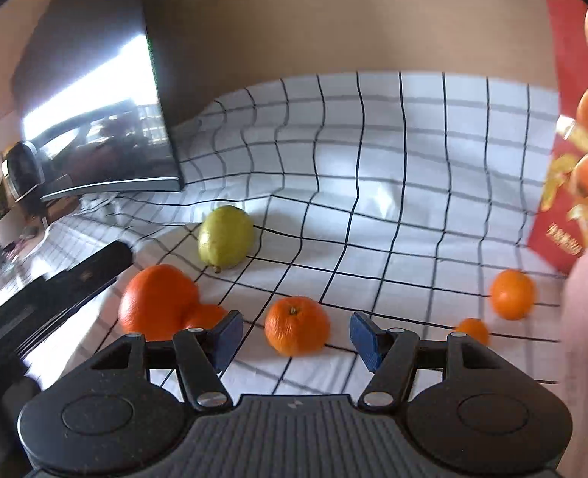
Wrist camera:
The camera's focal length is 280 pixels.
From the camera's viewpoint, the farther of pixel (342, 312) and pixel (360, 182) is pixel (360, 182).
From the lens, pixel (523, 335) is about 6 in away.
Depth comparison of pixel (500, 189) and pixel (248, 457): the farther is pixel (500, 189).
The depth of pixel (290, 224) is 12 in.
